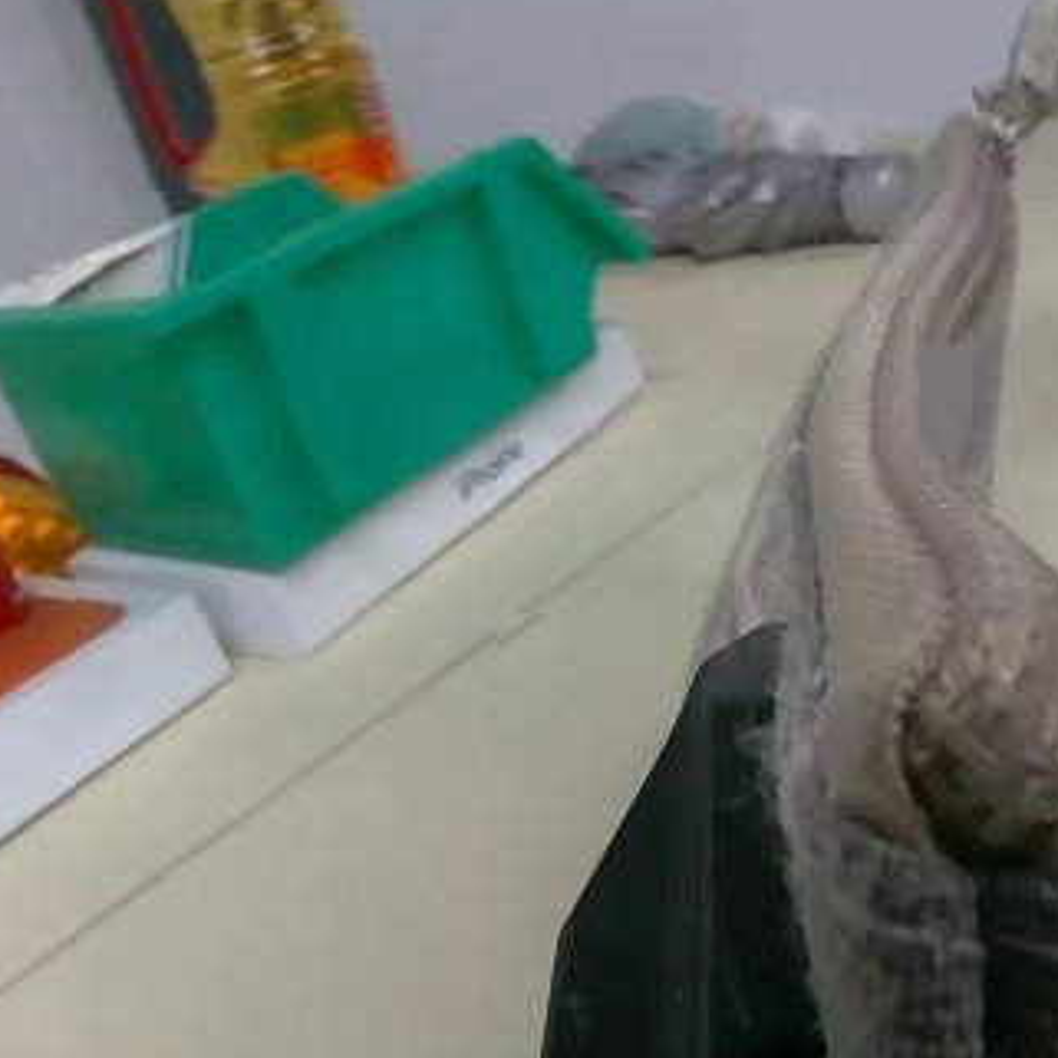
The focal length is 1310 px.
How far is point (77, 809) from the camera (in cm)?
30.8
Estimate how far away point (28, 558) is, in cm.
38.4
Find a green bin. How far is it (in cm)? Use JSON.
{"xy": [222, 420], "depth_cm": 32.1}
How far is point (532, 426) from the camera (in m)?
0.416
